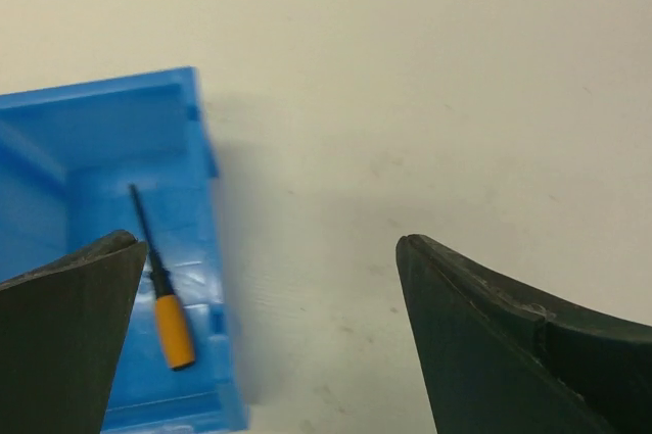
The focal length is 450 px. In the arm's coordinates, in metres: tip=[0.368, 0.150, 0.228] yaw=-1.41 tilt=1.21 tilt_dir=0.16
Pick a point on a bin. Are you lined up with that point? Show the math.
Bin: pixel (20, 211)
Going straight down, the gripper lands at: (276, 302)
Gap right in the image: about -0.181 m
Gap up in the image: about 0.058 m
Image right, in the arm's axes = (cos(yaw), sin(yaw)) = (cos(-1.41), sin(-1.41)) = (0.160, -0.987)
Image up, in the arm's axes = (-sin(yaw), cos(yaw)) = (0.987, 0.160)
Move = gap right * image right + gap up * image up = -0.181 * (0.160, -0.987) + 0.058 * (0.987, 0.160) = (0.028, 0.188) m
Target = tip + move = (0.368, 0.150) + (0.028, 0.188) = (0.396, 0.338) m
Length of the move = sqrt(0.028^2 + 0.188^2) = 0.190 m
Lined up (within 0.02 m)? 0.190 >= 0.02, so no
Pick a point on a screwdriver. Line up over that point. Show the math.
Screwdriver: pixel (173, 324)
Going straight down, the gripper lands at: (276, 302)
Gap right in the image: about -0.078 m
Gap up in the image: about -0.018 m
Image right, in the arm's axes = (cos(yaw), sin(yaw)) = (cos(-1.41), sin(-1.41)) = (0.160, -0.987)
Image up, in the arm's axes = (-sin(yaw), cos(yaw)) = (0.987, 0.160)
Move = gap right * image right + gap up * image up = -0.078 * (0.160, -0.987) + (-0.018) * (0.987, 0.160) = (-0.030, 0.074) m
Target = tip + move = (0.368, 0.150) + (-0.030, 0.074) = (0.338, 0.224) m
Length of the move = sqrt((-0.030)^2 + 0.074^2) = 0.080 m
Already lined up (within 0.02 m)? 0.080 >= 0.02, so no
